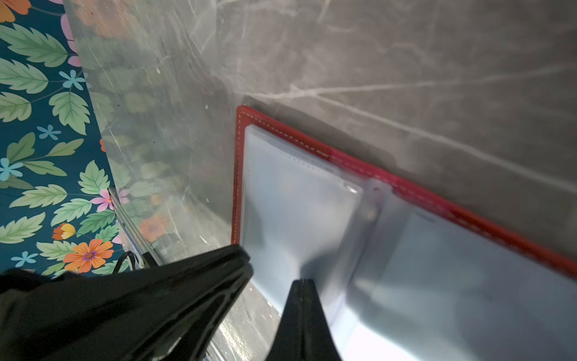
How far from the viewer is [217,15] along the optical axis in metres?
0.103

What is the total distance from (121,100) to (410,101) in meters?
0.310

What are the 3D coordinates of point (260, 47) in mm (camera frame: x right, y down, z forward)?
(-19, -53, 91)

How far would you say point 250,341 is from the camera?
0.636 feet

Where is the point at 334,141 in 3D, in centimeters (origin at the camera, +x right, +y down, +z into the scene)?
(1.3, -1.2, 8.0)

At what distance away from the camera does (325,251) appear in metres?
0.090

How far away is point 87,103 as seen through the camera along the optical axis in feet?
1.313

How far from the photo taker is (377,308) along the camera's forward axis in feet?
0.270

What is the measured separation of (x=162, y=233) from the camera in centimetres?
29.2

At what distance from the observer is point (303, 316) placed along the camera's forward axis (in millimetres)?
69

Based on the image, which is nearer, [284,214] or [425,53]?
[425,53]

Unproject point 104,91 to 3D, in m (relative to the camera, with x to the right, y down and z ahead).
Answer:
(-0.273, -0.107, 0.278)

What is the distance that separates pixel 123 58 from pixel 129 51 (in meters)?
0.020

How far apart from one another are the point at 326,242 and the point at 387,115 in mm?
54

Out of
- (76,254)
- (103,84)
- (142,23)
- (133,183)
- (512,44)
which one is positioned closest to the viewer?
(512,44)

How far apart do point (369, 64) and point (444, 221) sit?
0.172 ft

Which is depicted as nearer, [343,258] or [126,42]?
[343,258]

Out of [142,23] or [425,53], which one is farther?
[142,23]

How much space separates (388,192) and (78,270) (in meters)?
0.750

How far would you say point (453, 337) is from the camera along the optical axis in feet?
0.221

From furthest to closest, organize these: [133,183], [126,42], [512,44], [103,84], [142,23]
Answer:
[133,183] > [103,84] > [126,42] > [142,23] > [512,44]

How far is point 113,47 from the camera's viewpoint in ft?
0.683

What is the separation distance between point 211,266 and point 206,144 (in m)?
0.082
